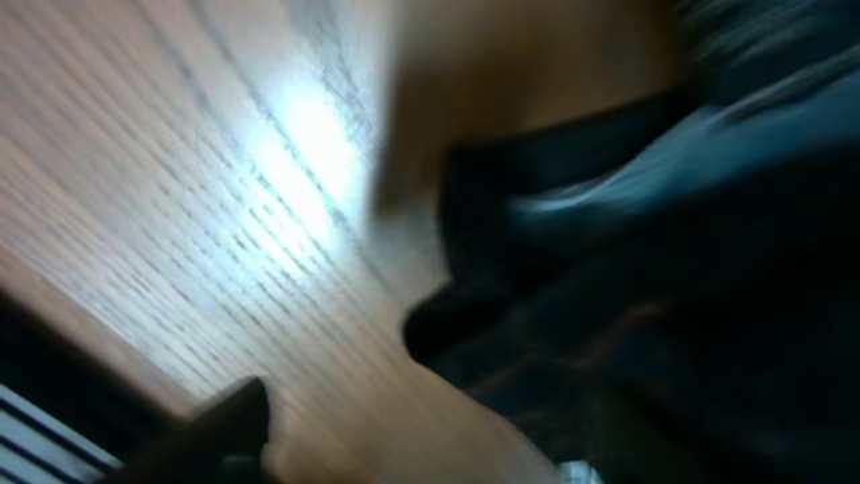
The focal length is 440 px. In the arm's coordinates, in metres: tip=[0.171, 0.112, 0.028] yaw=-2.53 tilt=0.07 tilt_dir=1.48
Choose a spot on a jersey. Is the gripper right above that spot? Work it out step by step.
Jersey: at (671, 268)
Spot straight below the gripper: (436, 289)
Error right in the image ≈ 0.064 m
Error up in the image ≈ 0.013 m
Image right, in the arm's axes = (cos(yaw), sin(yaw)) = (cos(-2.53), sin(-2.53)) = (-0.819, -0.574)
Image up, in the arm's axes = (-sin(yaw), cos(yaw)) = (0.574, -0.819)
Move = error right × image right + error up × image up = 0.064 × (-0.819, -0.574) + 0.013 × (0.574, -0.819) = (-0.045, -0.047) m
Goal = tip + move = (0.171, 0.112) + (-0.045, -0.047) = (0.126, 0.065) m
Length of the move = √((-0.045)² + (-0.047)²) = 0.065 m
Lined up (within 0.02 m)? 0.065 ≥ 0.02, so no
